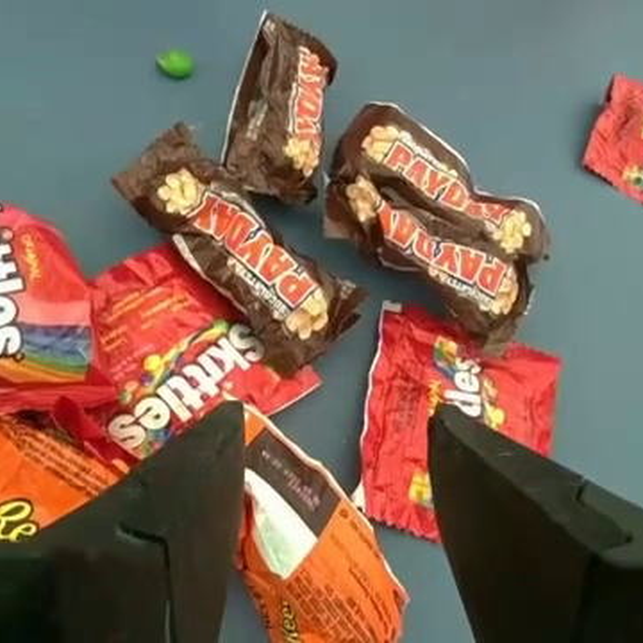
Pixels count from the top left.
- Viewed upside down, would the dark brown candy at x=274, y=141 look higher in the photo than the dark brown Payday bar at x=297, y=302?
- No
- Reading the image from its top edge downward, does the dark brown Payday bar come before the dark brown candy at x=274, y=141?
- No
